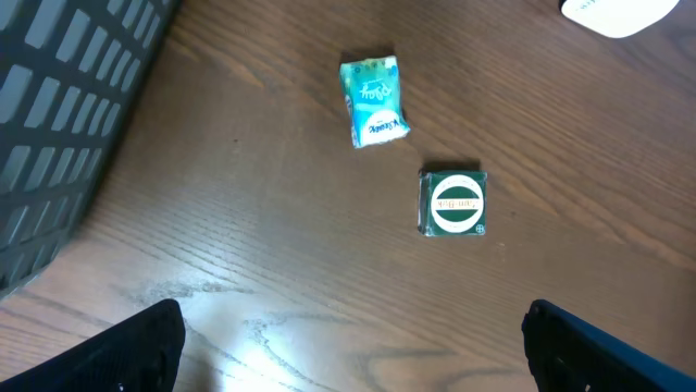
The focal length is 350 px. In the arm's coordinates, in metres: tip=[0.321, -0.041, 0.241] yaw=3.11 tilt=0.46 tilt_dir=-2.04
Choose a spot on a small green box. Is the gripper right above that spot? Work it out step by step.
Small green box: pixel (452, 190)
Spot straight below the gripper: (294, 220)
Offset right in the image ~ 0.149 m
Offset up in the image ~ 0.031 m
Image right, in the arm's axes = (cos(yaw), sin(yaw)) = (cos(3.11), sin(3.11)) = (-1.000, 0.032)
Image up, in the arm's axes = (-sin(yaw), cos(yaw)) = (-0.032, -1.000)
Move = offset right * image right + offset up * image up = 0.149 * (-1.000, 0.032) + 0.031 * (-0.032, -1.000) = (-0.150, -0.026) m
Target = tip + move = (0.321, -0.041) + (-0.150, -0.026) = (0.171, -0.067) m
Distance to move = sqrt((-0.150)**2 + (-0.026)**2) = 0.152 m
Lined up (within 0.02 m)? 0.152 >= 0.02, so no
